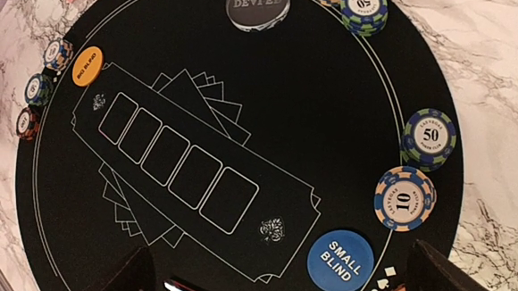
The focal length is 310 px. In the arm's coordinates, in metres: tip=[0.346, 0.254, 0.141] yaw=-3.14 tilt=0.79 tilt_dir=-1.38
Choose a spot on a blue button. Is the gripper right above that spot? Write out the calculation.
Blue button: pixel (340, 256)
Spot straight below the gripper: (312, 235)
Offset right in the image: about 0.020 m
Offset up in the image: about -0.016 m
Image right, in the arm's axes = (cos(yaw), sin(yaw)) = (cos(-3.14), sin(-3.14)) = (-1.000, -0.002)
Image up, in the arm's axes = (-sin(yaw), cos(yaw)) = (0.002, -1.000)
Move = offset right * image right + offset up * image up = 0.020 * (-1.000, -0.002) + (-0.016) * (0.002, -1.000) = (-0.020, 0.016) m
Goal = tip + move = (0.346, 0.254) + (-0.020, 0.016) = (0.326, 0.270) m
Length of the move = sqrt((-0.020)^2 + 0.016^2) = 0.026 m
Lined up (within 0.02 m)? 0.026 >= 0.02, so no
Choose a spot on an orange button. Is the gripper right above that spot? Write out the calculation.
Orange button: pixel (87, 64)
Spot straight below the gripper: (312, 235)
Offset right in the image: about -0.243 m
Offset up in the image: about 0.167 m
Image right, in the arm's axes = (cos(yaw), sin(yaw)) = (cos(-3.14), sin(-3.14)) = (-1.000, -0.002)
Image up, in the arm's axes = (-sin(yaw), cos(yaw)) = (0.002, -1.000)
Move = offset right * image right + offset up * image up = -0.243 * (-1.000, -0.002) + 0.167 * (0.002, -1.000) = (0.243, -0.167) m
Goal = tip + move = (0.346, 0.254) + (0.243, -0.167) = (0.589, 0.087) m
Length of the move = sqrt(0.243^2 + (-0.167)^2) = 0.295 m
Lined up (within 0.02 m)? 0.295 >= 0.02, so no
